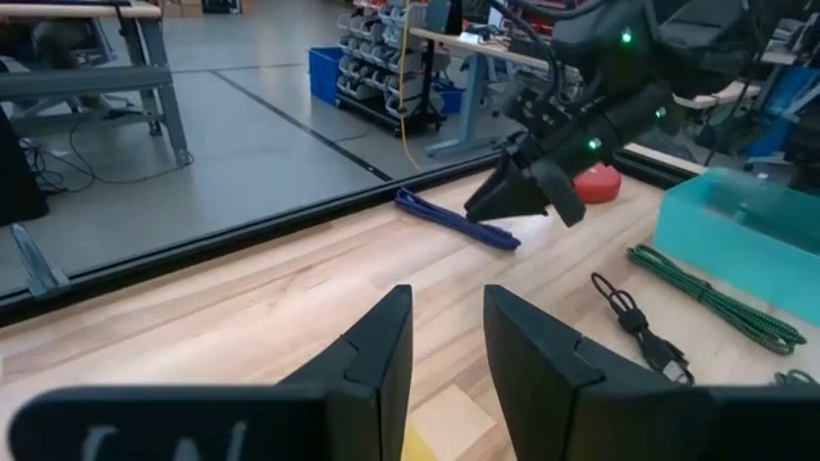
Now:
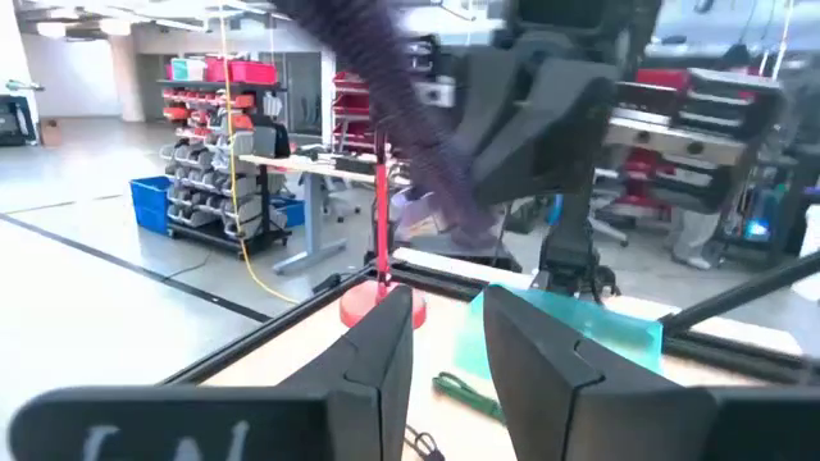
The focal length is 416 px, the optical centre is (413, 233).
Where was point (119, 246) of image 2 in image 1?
[296, 109]
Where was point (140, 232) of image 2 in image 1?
[312, 99]
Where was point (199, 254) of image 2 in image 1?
[361, 126]
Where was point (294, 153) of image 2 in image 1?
[465, 30]
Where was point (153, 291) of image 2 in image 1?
[320, 153]
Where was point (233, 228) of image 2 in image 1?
[394, 104]
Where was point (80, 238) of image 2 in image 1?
[266, 98]
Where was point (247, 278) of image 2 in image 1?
[402, 155]
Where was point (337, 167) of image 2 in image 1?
[510, 48]
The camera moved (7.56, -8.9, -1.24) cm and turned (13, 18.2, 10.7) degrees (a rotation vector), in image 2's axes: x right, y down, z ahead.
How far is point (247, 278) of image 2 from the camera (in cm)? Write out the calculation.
Same point in image 1: (402, 155)
Lens distortion: small
With the camera's turn undone = (402, 155) rotated by (-13, -18.2, -10.7) degrees = (259, 265)
Disparity in y = 265 - 278 = -13 px
Pixels from centre = 265 - 233 = 32 px
Depth = (focal length × move down - pixels from centre × move ahead) / disparity = (416 × (-8.9) - 32 × (-1.24)) / (-13) = (-3702.4 - (-39.68)) / (-13) = -3662.72 / (-13) = 281.7 cm
